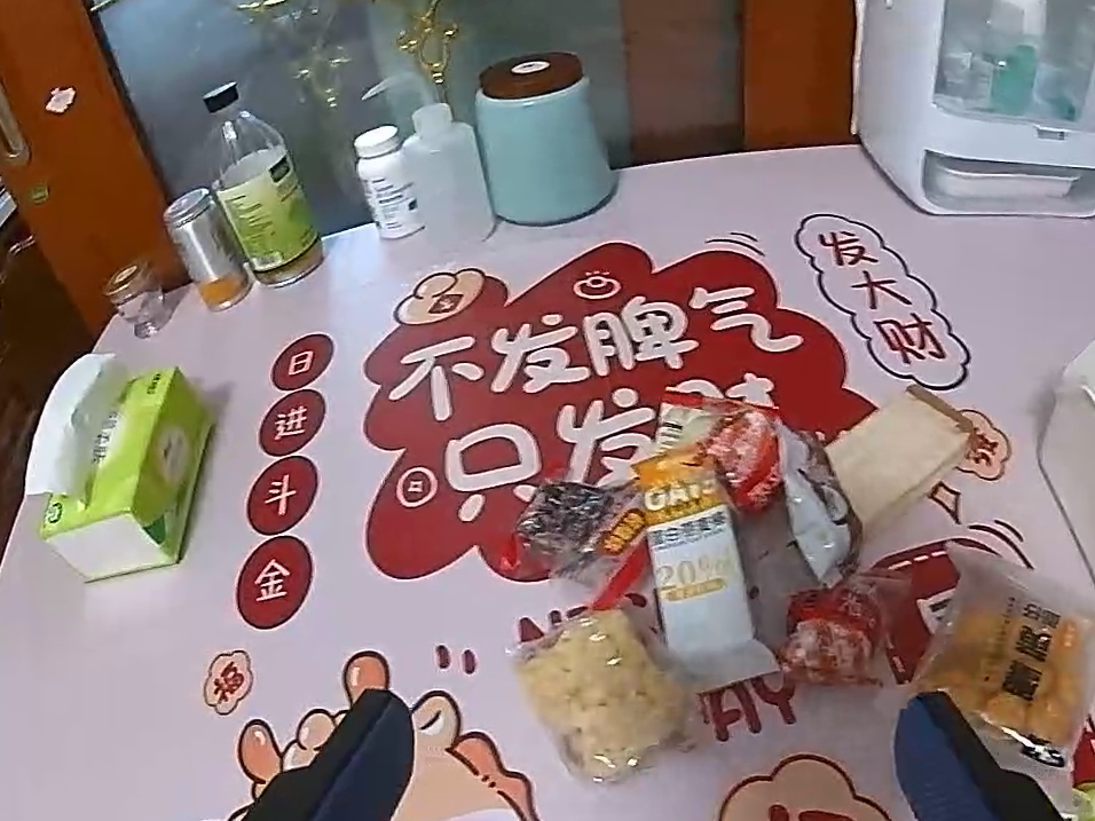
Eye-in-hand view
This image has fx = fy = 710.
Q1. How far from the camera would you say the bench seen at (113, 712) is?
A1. 13.1 inches

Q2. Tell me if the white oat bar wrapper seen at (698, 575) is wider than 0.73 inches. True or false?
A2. true

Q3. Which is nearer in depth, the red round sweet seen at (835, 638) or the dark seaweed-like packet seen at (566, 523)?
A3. the red round sweet

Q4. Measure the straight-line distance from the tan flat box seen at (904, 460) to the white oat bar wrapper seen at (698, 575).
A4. 5.8 inches

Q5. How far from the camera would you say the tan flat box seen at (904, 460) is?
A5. 15.2 inches

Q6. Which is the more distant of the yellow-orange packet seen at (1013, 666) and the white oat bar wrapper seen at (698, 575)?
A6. the white oat bar wrapper

